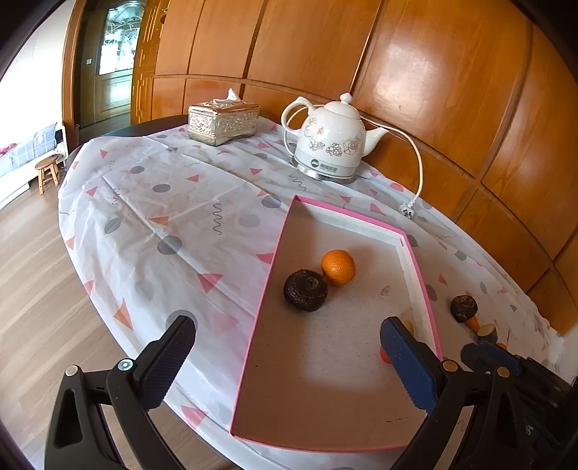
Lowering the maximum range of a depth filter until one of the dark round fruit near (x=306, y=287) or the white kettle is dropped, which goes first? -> The white kettle.
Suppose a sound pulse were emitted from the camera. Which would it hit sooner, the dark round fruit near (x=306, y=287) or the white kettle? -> The dark round fruit.
